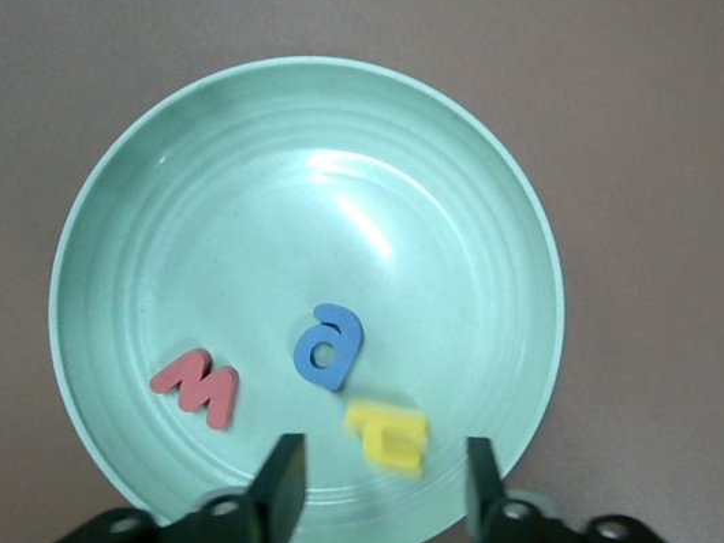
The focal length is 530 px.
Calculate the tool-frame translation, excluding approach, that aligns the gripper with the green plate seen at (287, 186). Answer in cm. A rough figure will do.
You'd move 5 centimeters left and 10 centimeters up.

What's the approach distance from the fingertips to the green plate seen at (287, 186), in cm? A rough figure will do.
About 7 centimeters along the axis.

